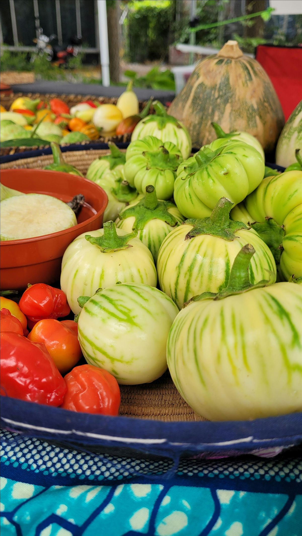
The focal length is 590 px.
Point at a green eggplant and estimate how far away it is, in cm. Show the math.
Position in the image: (60, 162)
Endpoints: (50, 143), (80, 176)
Size in the image = √((80 - 50)² + (176 - 143)²) = 45 px
Actual size ≈ 4.2 cm
Distance from the camera = focal length · actual size / size in the image = 590 · 4.2 / 45 = 55.1 cm
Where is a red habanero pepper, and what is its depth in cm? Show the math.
Position in the image: (91, 391)
Endpoints: (65, 381), (120, 401)
Size in the image = √((120 - 65)² + (401 - 381)²) = 59 px
Actual size ≈ 3.6 cm
Distance from the camera = focal length · actual size / size in the image = 590 · 3.6 / 59 = 36.0 cm
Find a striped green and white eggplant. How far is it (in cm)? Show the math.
Position in the image: (209, 255)
Endpoints: (157, 272), (261, 239)
Size in the image = √((261 - 157)² + (272 - 239)²) = 109 px
Actual size ≈ 7.5 cm
Distance from the camera = focal length · actual size / size in the image = 590 · 7.5 / 109 = 40.6 cm
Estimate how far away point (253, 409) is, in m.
0.333
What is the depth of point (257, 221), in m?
0.460
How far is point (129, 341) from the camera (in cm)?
37.5
